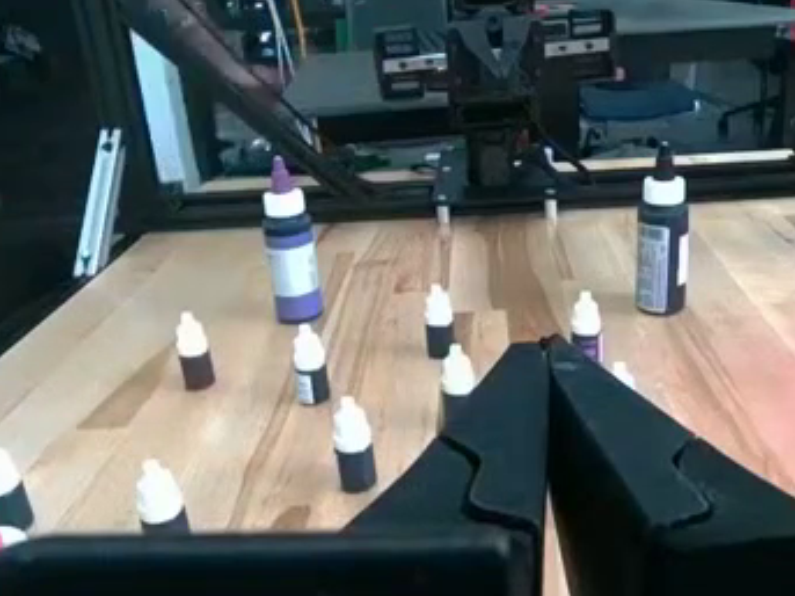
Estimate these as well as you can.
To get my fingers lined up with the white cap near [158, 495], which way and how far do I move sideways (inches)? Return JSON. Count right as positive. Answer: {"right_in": -5.9}
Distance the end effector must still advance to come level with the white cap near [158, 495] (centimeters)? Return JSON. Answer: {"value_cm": 16.9}
